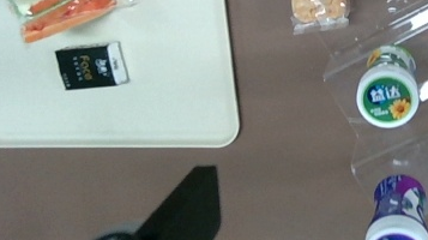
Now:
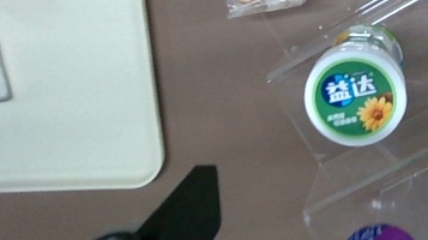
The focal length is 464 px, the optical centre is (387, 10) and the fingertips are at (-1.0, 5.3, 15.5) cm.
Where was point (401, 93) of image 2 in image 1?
[415, 96]
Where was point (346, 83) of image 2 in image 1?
[382, 90]
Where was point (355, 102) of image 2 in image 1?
[387, 102]
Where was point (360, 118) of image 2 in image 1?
[390, 111]
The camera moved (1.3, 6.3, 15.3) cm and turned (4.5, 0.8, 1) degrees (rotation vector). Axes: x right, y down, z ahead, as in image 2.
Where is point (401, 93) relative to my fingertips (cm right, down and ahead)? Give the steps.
Same point in image 1: (415, 96)
Lens distortion: small
Without the rotation = (415, 96) rotated by (-4.5, -0.8, -1) degrees = (411, 134)
Parallax in y = 134 − 93 = 41 px
Pixels from centre = 134 − 10 = 124 px
Depth = (focal length × move down − pixels from centre × move ahead) ÷ parallax = (464 × 6.3 − 124 × 15.3) ÷ 41 = (2923.2 − 1897.2) ÷ 41 = 1026 ÷ 41 = 25.0 cm
Right of the camera = (x − centre x) × depth ÷ focal length = (401 − 387) × 25.0 ÷ 464 = 0.8 cm
Down from the camera = (y − centre y) × depth ÷ focal length = (93 − 10) × 25.0 ÷ 464 = 4.5 cm
From the fingertips = (right, down, depth) − fingertips = (0.8, 4.5, 25.0) − (-1.0, 5.3, 15.5) = (1.8, -0.8, 9.5) cm
Between the fingers? no
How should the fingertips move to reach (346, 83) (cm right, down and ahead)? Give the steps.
Same point in image 1: (382, 90)
Lens distortion: small
Without the rotation = (382, 90) rotated by (-4.5, -0.8, -1) degrees = (377, 128)
Parallax in y = 128 − 83 = 45 px
Pixels from centre = 128 − 10 = 118 px
Depth = (focal length × move down − pixels from centre × move ahead) ÷ parallax = (464 × 6.3 − 118 × 15.3) ÷ 45 = (2923.2 − 1805.4) ÷ 45 = 1117.8 ÷ 45 = 24.8 cm
Right of the camera = (x − centre x) × depth ÷ focal length = (346 − 387) × 24.8 ÷ 464 = -2.2 cm
Down from the camera = (y − centre y) × depth ÷ focal length = (83 − 10) × 24.8 ÷ 464 = 3.9 cm
From the fingertips = (right, down, depth) − fingertips = (-2.2, 3.9, 24.8) − (-1.0, 5.3, 15.5) = (-1.2, -1.4, 9.3) cm
Between the fingers? no
